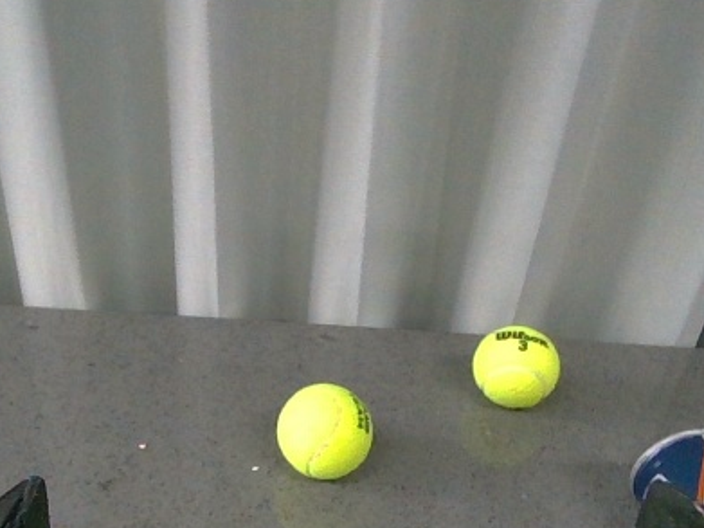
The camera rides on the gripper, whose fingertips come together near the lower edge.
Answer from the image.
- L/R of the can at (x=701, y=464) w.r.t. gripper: right
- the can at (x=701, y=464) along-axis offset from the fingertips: 23.9 cm
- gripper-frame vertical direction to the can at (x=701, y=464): down
